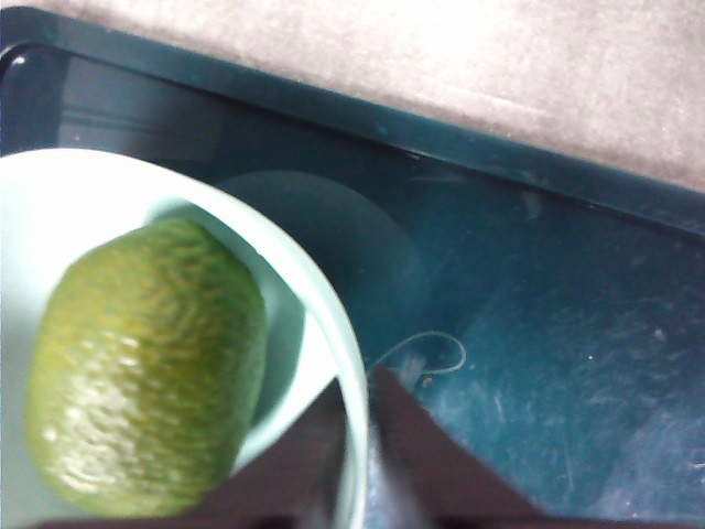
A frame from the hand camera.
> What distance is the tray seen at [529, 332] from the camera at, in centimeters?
13.7 cm
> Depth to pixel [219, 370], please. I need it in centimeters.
11.0 cm
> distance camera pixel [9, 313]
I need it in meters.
0.128 m
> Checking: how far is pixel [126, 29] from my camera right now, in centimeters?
15.0 cm
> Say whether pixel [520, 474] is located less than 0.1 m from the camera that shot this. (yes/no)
No
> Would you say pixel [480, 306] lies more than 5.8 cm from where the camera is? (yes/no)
Yes
